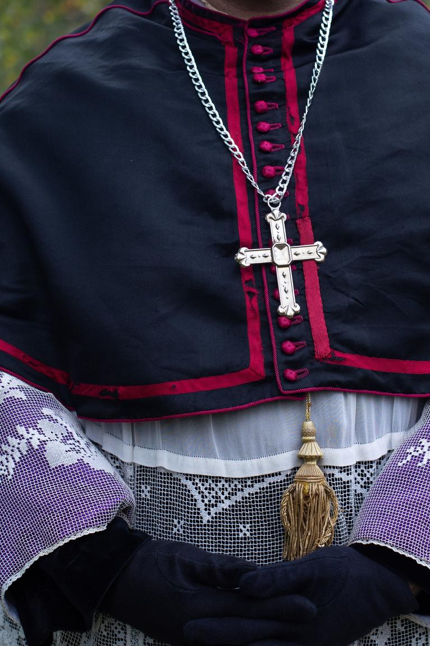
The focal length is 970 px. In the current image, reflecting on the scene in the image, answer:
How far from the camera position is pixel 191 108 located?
1887 mm

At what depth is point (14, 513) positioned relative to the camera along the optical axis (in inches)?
65.4

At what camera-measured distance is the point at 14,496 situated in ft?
5.47

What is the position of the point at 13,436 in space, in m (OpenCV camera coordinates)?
(-0.34, 0.19, 1.69)

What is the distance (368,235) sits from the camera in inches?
70.0

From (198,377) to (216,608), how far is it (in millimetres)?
384

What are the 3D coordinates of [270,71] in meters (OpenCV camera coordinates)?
(0.11, -0.50, 1.91)

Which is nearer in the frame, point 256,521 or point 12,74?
point 256,521

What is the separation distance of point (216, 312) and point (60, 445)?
35cm

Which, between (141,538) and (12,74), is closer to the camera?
(141,538)

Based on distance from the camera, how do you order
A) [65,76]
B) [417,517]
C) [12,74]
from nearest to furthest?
1. [417,517]
2. [65,76]
3. [12,74]

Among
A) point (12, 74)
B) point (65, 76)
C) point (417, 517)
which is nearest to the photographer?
point (417, 517)

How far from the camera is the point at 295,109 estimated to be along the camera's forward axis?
6.22 feet

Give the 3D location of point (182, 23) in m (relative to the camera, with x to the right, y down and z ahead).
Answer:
(-0.07, -0.63, 2.00)

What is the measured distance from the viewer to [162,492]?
1767 mm

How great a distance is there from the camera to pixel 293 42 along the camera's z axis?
193 centimetres

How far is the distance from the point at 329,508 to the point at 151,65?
926 mm

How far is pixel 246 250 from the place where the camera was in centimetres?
177

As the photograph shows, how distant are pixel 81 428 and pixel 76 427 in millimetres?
52

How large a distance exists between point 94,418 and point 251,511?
0.32 meters

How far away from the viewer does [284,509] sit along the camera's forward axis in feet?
5.51

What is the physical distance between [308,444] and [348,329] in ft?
0.73

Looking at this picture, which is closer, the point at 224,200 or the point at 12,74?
the point at 224,200
